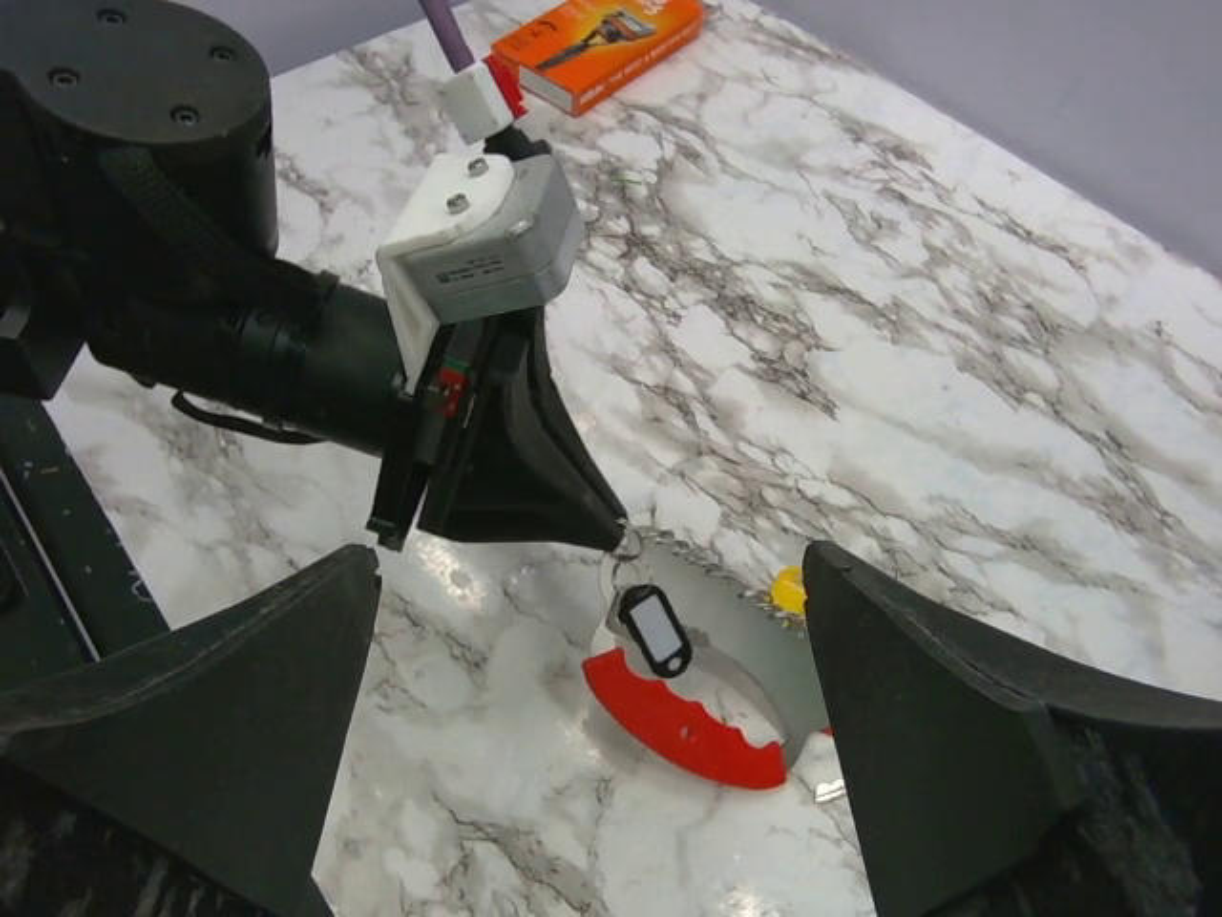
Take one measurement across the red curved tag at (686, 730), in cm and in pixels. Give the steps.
Actual span ≈ 10.9 cm
Endpoints: (583, 667), (777, 785)
Span in pixels = √((777 - 583)² + (785 - 667)²) = 227 px
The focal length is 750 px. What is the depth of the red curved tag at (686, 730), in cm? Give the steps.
Depth = focal length × actual span / span in pixels = 750 × 10.9 / 227 = 36.0 cm
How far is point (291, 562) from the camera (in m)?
0.411
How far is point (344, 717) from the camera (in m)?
0.132
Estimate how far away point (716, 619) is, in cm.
40.2
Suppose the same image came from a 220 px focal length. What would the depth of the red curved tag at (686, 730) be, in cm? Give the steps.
Depth = focal length × actual span / span in pixels = 220 × 10.9 / 227 = 10.6 cm
